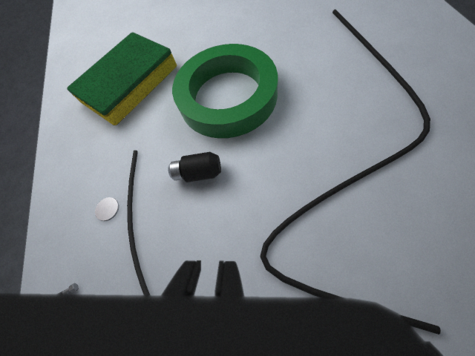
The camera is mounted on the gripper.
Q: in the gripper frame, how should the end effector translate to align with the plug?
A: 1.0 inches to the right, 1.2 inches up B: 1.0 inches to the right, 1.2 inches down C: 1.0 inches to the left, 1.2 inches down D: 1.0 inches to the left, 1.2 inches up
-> D: 1.0 inches to the left, 1.2 inches up
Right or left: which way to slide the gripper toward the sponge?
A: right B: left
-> B: left
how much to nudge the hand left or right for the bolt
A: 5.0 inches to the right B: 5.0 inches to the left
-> B: 5.0 inches to the left
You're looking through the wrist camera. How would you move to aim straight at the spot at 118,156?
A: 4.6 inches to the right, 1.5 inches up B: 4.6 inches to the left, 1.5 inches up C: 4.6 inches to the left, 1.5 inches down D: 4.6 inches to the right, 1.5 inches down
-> B: 4.6 inches to the left, 1.5 inches up
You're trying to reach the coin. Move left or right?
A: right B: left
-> B: left
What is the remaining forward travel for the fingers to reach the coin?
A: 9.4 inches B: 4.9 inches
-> B: 4.9 inches
